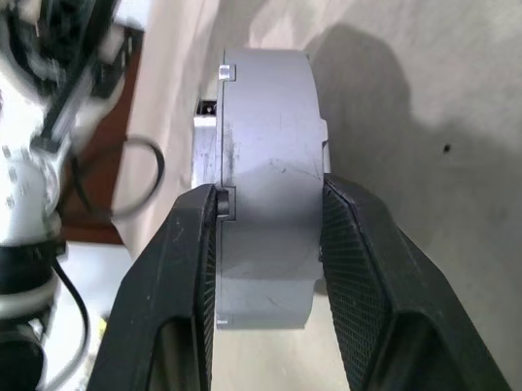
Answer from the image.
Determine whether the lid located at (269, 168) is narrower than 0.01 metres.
Nope.
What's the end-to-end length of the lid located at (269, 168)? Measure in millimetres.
Approximately 80 millimetres.
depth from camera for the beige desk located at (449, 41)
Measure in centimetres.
Approximately 10.4 centimetres.
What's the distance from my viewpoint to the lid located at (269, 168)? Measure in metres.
Approximately 0.092 metres.
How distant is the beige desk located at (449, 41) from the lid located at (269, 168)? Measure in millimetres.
Approximately 63 millimetres.
